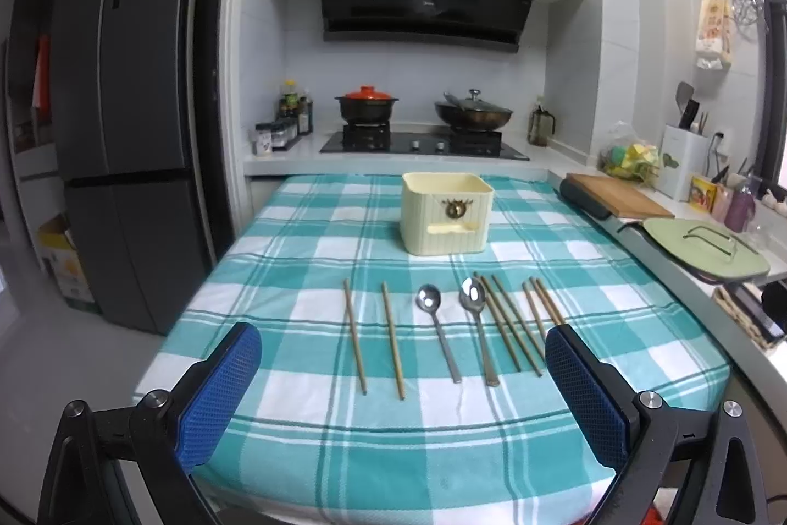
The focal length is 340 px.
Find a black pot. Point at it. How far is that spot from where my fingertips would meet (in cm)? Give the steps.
Where the fingertips would meet: pixel (400, 318), depth ≈ 13.1 cm
Black pot: pixel (369, 112), depth ≈ 119.7 cm
Ahead = object depth - fingertip depth = 119.7 - 13.1 = 106.6 cm
Right of the fingertips ≈ -11.7 cm
Down from the fingertips ≈ -46.6 cm
Distance = sqrt(ahead^2 + right^2 + down^2) = sqrt(106.6^2 + (-11.7)^2 + (-46.6)^2) = 116.9 cm
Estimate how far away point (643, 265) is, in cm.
60.2
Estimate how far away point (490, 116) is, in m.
1.16
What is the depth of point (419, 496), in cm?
22.9
